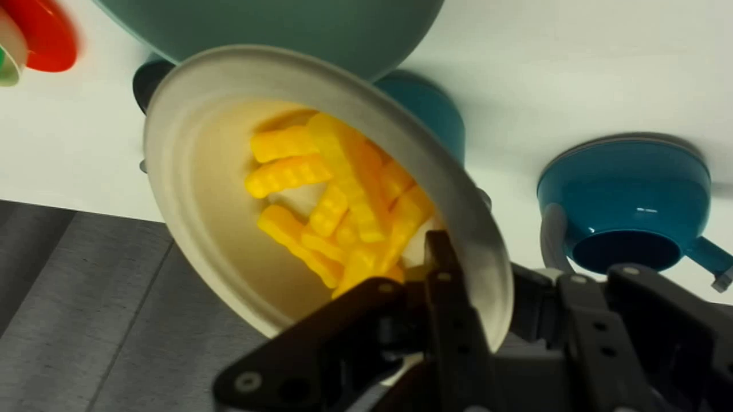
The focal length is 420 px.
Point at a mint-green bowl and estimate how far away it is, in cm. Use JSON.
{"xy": [359, 33], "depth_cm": 23.3}
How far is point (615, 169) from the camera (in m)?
0.318
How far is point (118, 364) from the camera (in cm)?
85.4
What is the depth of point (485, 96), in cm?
32.1
